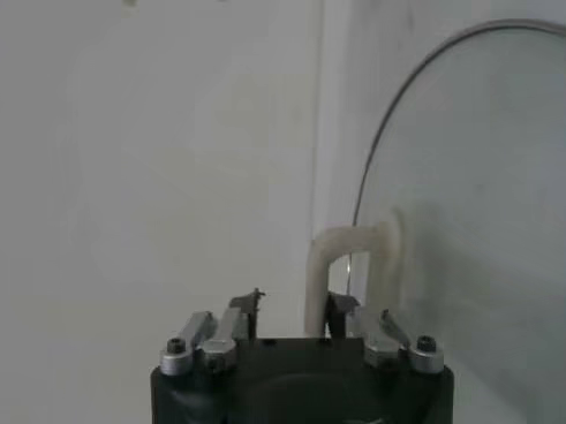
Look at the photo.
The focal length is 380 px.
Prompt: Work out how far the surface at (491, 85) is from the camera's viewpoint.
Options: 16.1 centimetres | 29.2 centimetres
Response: 16.1 centimetres

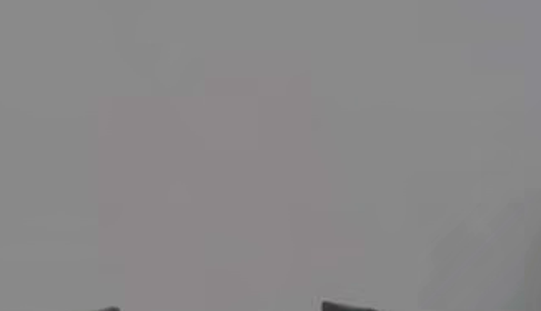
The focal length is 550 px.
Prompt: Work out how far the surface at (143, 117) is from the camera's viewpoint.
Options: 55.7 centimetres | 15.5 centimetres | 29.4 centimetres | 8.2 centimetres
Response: 55.7 centimetres

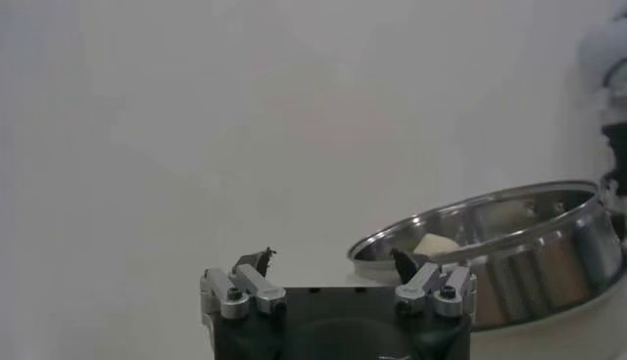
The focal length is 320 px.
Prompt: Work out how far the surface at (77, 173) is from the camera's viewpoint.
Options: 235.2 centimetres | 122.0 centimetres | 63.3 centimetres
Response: 63.3 centimetres

